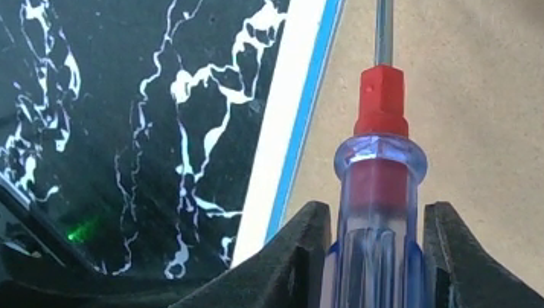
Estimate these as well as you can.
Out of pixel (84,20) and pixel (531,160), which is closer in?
Pixel (531,160), by the look of it.

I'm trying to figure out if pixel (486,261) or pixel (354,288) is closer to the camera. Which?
It looks like pixel (486,261) is nearer.

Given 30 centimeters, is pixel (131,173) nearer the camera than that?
Nope

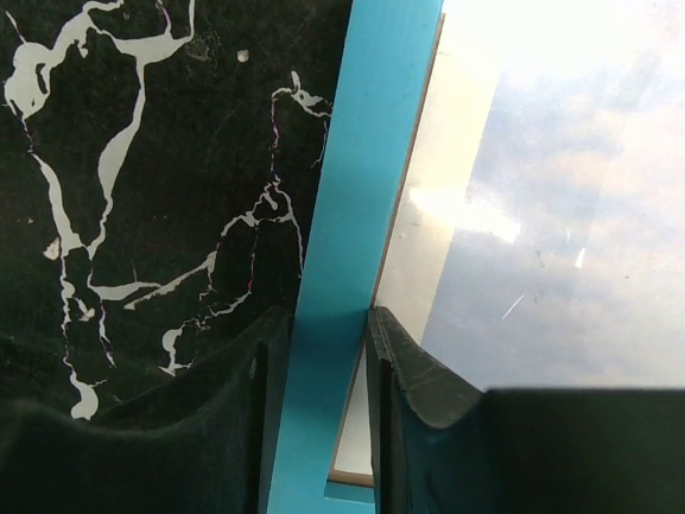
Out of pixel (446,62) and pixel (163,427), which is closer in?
Pixel (163,427), by the look of it.

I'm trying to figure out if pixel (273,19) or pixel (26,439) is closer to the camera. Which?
It looks like pixel (26,439) is nearer.

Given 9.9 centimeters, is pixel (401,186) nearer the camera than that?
Nope

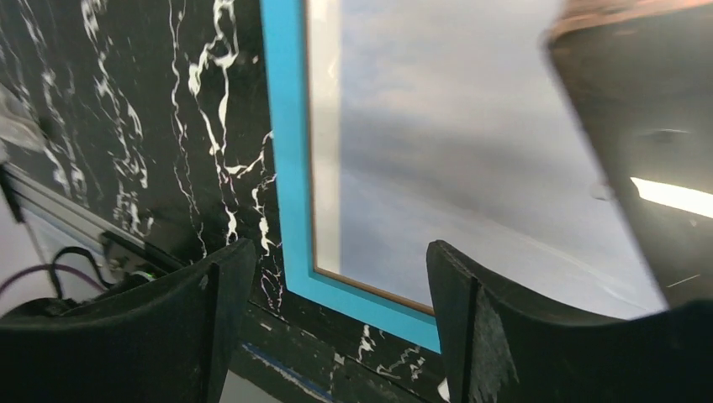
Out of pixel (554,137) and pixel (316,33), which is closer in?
Pixel (554,137), by the look of it.

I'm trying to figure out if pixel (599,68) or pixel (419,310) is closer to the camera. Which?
It looks like pixel (599,68) is nearer.

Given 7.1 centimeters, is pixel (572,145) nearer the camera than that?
Nope

